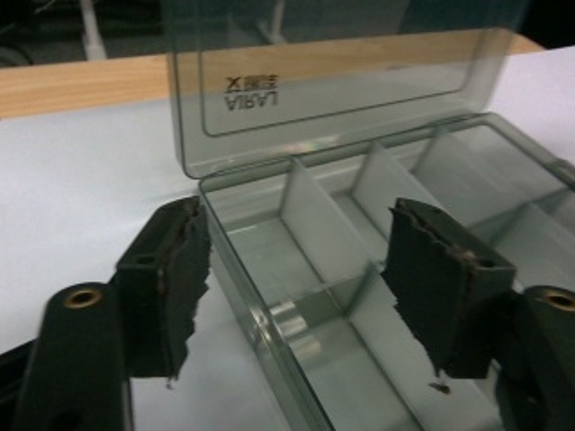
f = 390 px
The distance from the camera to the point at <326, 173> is 0.208 m.
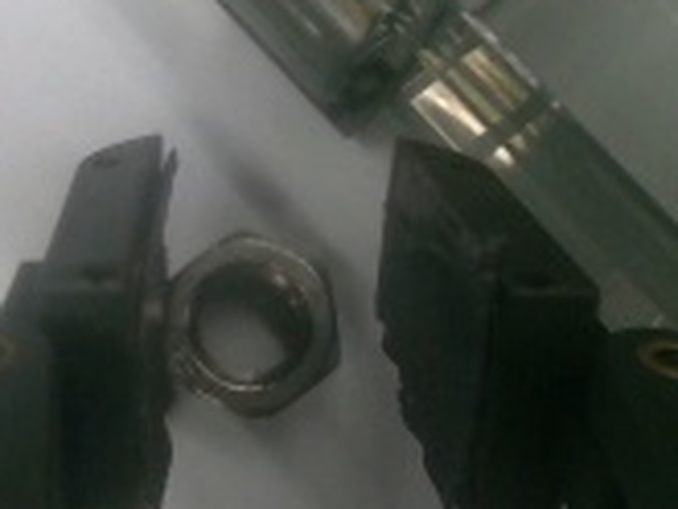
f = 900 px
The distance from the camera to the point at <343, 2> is 0.090 m.
